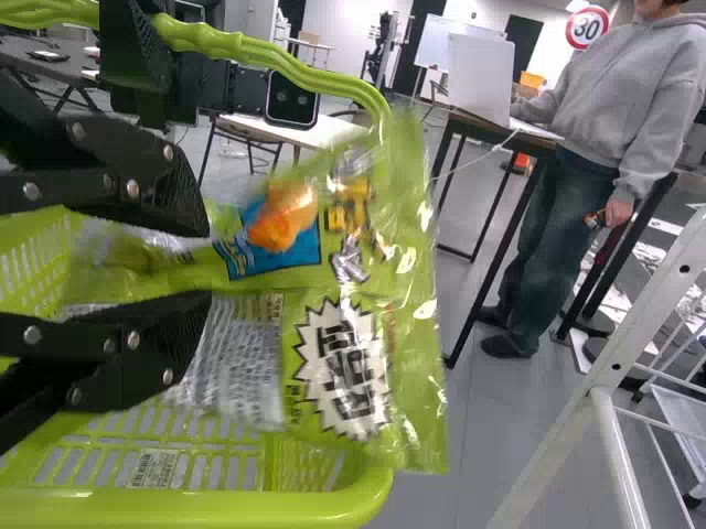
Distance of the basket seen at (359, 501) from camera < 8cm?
no
